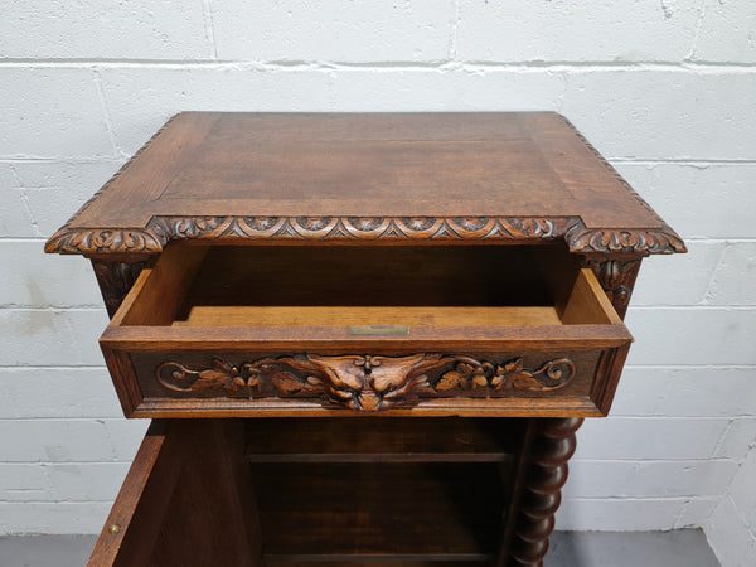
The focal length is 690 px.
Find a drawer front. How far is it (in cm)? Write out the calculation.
Position in the image: (373, 381)
Edges: (112, 366), (615, 377)
Size in pixels = sqrt((615 - 112)^2 + (377 - 366)^2) = 503 px
Real size ≈ 55.8 cm
Depth = focal length * real size / size in pixels = 690 * 55.8 / 503 = 76.5 cm
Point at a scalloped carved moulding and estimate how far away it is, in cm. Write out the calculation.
Position in the image: (363, 232)
Edges: (56, 237), (681, 242)
Size in pixels = sqrt((681 - 56)^2 + (242 - 237)^2) = 625 px
Real size ≈ 70.6 cm
Depth = focal length * real size / size in pixels = 690 * 70.6 / 625 = 77.9 cm
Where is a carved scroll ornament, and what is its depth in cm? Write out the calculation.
Position in the image: (363, 376)
Edges: (159, 379), (575, 372)
Size in pixels = sqrt((575 - 159)^2 + (379 - 372)^2) = 416 px
Real size ≈ 45.8 cm
Depth = focal length * real size / size in pixels = 690 * 45.8 / 416 = 76.0 cm
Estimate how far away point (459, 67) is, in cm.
107.2
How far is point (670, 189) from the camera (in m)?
1.170
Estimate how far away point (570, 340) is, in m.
0.720
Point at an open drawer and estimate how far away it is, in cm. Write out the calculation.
Position in the image: (364, 332)
Edges: (103, 335), (629, 335)
Size in pixels = 629 - 103 = 526 px
Real size ≈ 59.8 cm
Depth = focal length * real size / size in pixels = 690 * 59.8 / 526 = 78.4 cm
